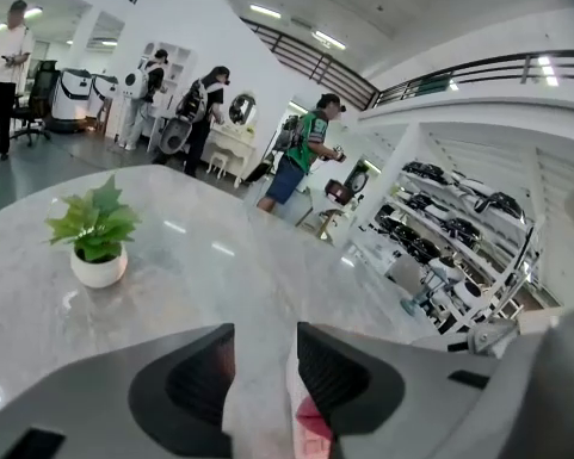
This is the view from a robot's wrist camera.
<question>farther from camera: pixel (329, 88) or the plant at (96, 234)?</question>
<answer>pixel (329, 88)</answer>
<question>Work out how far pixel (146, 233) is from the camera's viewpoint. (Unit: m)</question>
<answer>0.237 m</answer>
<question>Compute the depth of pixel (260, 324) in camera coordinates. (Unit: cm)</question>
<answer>22.4 cm</answer>
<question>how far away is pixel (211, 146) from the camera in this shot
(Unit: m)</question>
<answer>2.816 m</answer>
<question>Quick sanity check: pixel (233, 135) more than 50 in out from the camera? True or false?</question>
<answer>true</answer>
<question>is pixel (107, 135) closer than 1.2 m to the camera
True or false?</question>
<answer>false</answer>
